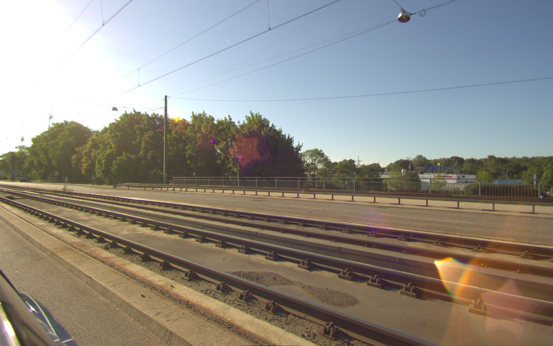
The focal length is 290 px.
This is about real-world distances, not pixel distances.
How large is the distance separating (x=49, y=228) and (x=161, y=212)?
12.0 ft

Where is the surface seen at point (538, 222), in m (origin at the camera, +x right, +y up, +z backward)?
(8.82, -1.63, -9.51)

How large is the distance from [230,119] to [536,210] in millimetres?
30055

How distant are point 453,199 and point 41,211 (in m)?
18.0

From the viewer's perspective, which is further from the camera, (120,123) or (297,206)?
(120,123)

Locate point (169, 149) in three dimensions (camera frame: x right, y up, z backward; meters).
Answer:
(-13.97, 3.00, -39.06)

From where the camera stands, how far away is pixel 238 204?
15.2m

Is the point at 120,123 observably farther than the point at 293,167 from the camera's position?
Yes

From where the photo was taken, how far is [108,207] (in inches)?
470

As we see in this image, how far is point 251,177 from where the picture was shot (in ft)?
101

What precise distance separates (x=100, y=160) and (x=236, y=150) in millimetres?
33279

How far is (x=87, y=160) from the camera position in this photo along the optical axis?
205 feet

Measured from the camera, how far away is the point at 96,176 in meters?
54.8

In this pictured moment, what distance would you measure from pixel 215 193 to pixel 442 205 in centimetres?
1772

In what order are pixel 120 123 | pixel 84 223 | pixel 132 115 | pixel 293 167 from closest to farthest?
pixel 84 223
pixel 293 167
pixel 120 123
pixel 132 115

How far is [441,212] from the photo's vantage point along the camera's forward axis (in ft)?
40.6

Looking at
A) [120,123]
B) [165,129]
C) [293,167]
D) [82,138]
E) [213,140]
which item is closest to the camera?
[293,167]

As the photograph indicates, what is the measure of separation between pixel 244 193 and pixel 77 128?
7636 centimetres

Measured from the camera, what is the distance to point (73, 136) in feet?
255

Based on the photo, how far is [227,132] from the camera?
122ft

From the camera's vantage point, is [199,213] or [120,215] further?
[199,213]

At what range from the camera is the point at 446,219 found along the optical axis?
10378 mm

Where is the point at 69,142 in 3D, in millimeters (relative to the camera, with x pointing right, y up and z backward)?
(-53178, 7624, -75378)
